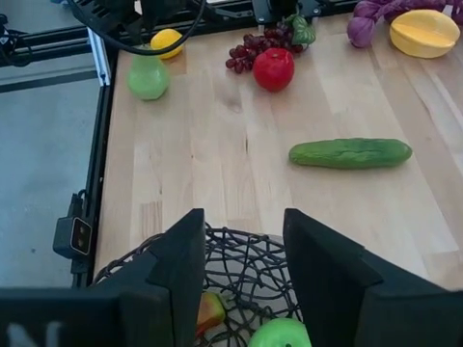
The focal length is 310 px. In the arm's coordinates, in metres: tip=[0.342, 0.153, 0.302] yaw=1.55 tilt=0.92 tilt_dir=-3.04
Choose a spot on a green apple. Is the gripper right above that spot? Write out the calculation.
Green apple: pixel (282, 333)
Going straight down, the gripper lands at: (257, 322)
Offset right in the picture ~ 0.023 m
Offset up in the picture ~ -0.017 m
Picture right, in the arm's axes = (cos(yaw), sin(yaw)) = (cos(1.55), sin(1.55)) = (0.021, 1.000)
Picture up, in the arm's axes = (-sin(yaw), cos(yaw)) = (-1.000, 0.021)
Move = offset right * picture right + offset up * picture up = 0.023 * (0.021, 1.000) + (-0.017) * (-1.000, 0.021) = (0.017, 0.023) m
Target = tip + move = (0.342, 0.153) + (0.017, 0.023) = (0.359, 0.176) m
Distance to move = sqrt(0.017**2 + 0.023**2) = 0.029 m
Lined up (within 0.02 m)? 0.029 >= 0.02, so no
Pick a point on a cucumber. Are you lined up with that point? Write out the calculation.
Cucumber: pixel (341, 153)
Going straight down, the gripper lands at: (257, 322)
Offset right in the picture ~ 0.134 m
Offset up in the picture ~ 0.209 m
Picture right, in the arm's axes = (cos(yaw), sin(yaw)) = (cos(1.55), sin(1.55)) = (0.021, 1.000)
Picture up, in the arm's axes = (-sin(yaw), cos(yaw)) = (-1.000, 0.021)
Move = offset right * picture right + offset up * picture up = 0.134 * (0.021, 1.000) + 0.209 * (-1.000, 0.021) = (-0.206, 0.138) m
Target = tip + move = (0.342, 0.153) + (-0.206, 0.138) = (0.136, 0.291) m
Distance to move = sqrt((-0.206)**2 + 0.138**2) = 0.248 m
Lined up (within 0.02 m)? 0.248 >= 0.02, so no
